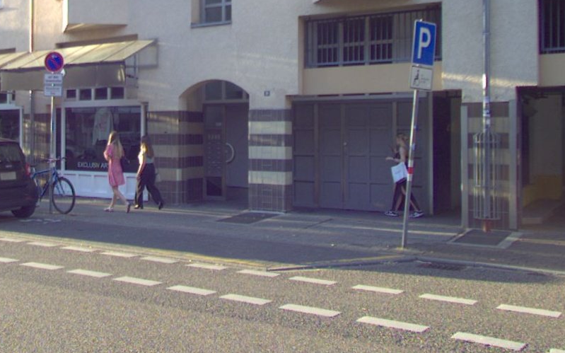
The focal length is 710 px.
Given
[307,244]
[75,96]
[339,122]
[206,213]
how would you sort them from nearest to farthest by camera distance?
[307,244] → [206,213] → [339,122] → [75,96]

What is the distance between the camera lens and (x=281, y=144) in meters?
14.3

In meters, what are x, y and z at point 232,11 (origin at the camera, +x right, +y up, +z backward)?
(-1.01, 3.28, -14.51)

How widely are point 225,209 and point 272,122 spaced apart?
2.16m

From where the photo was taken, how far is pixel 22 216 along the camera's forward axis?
13.0 metres

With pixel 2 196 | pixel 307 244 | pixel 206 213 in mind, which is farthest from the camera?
pixel 206 213

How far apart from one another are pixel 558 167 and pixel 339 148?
15.9ft

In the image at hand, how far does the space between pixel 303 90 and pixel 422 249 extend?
4557 mm

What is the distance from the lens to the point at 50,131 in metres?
17.0

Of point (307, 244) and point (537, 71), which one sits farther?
point (537, 71)

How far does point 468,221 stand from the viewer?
13957 millimetres

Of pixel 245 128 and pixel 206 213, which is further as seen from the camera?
pixel 245 128

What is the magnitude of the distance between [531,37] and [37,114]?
1098 centimetres

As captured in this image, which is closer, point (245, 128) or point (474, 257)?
point (474, 257)

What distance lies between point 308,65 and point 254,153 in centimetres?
200

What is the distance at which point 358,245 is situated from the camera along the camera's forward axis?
36.4 feet

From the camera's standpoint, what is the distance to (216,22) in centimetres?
1698

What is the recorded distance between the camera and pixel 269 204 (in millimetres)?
14415

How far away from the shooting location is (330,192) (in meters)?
15.4

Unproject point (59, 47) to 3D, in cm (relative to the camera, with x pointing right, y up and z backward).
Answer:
(-548, 311, -1674)

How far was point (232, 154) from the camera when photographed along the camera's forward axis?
16336 millimetres

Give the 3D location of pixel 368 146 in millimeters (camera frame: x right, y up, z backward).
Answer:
(1650, 616, -15094)

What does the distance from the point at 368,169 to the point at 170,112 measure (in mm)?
4248
